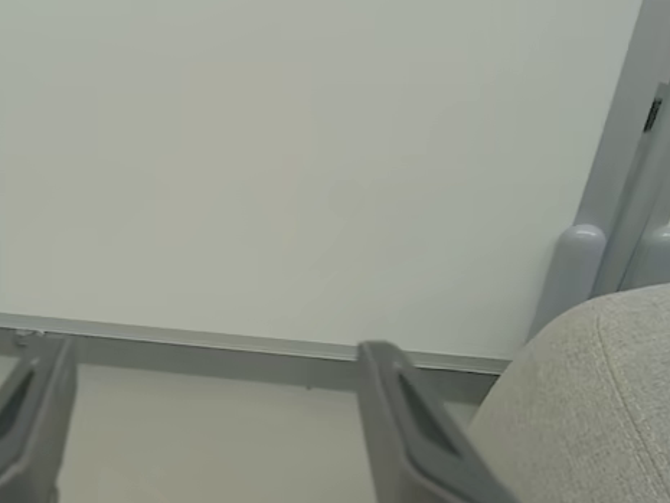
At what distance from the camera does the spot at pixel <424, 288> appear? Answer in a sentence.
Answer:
The range from the camera to the spot at pixel <424, 288> is 71.7 centimetres.
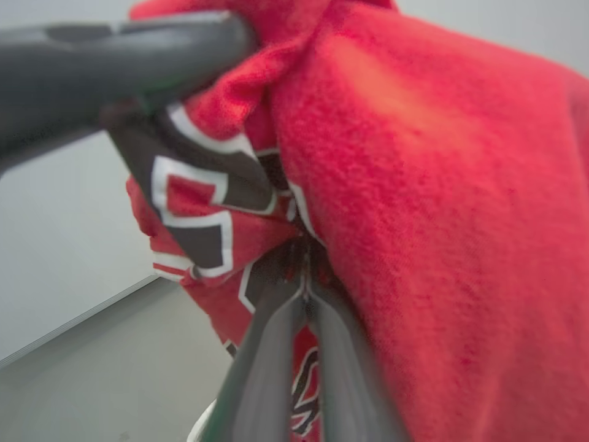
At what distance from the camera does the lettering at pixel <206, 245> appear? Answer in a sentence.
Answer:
The range from the camera to the lettering at pixel <206, 245> is 7.7 centimetres.
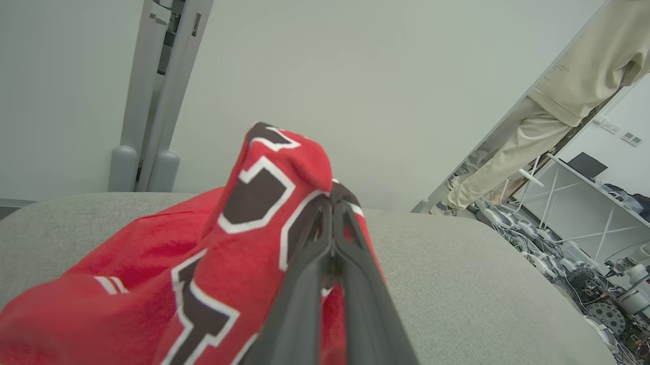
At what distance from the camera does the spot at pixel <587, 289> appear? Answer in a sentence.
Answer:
The range from the camera to the spot at pixel <587, 289> is 180.4 centimetres.
